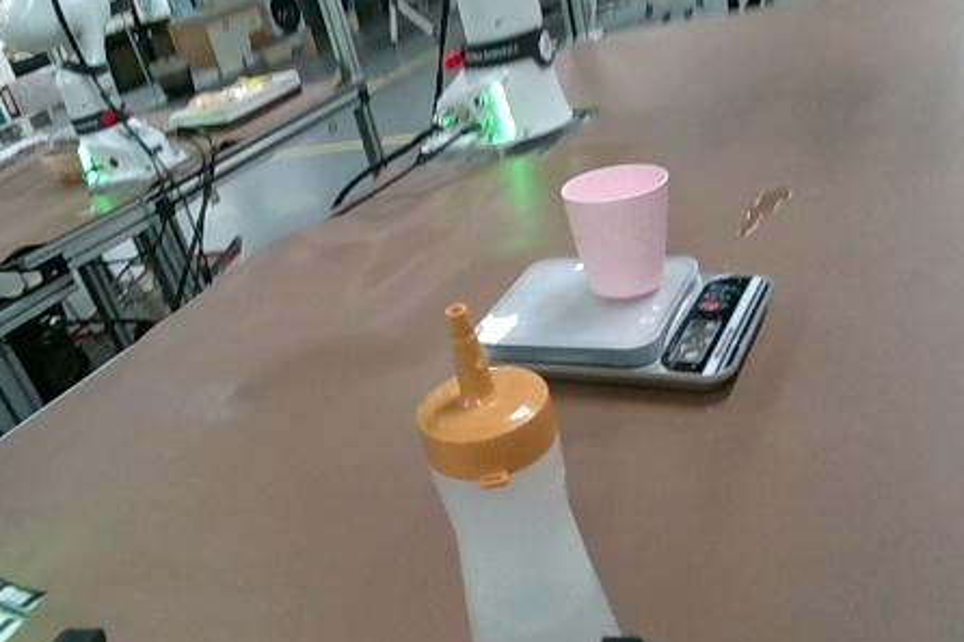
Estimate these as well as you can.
Checking: how far is the pink cup from my camera right now, in cm? Spell it out.
fifty-eight centimetres
Let's figure out how wide the pink cup is. Give it in cm. Spell it out.
seven centimetres
What's the end-to-end length of the pink cup, in cm? Spell it out.
ten centimetres
How far off is the bottle at pixel (x=543, y=619) from whoever took this picture, in cm? Spell it out.
thirty-five centimetres
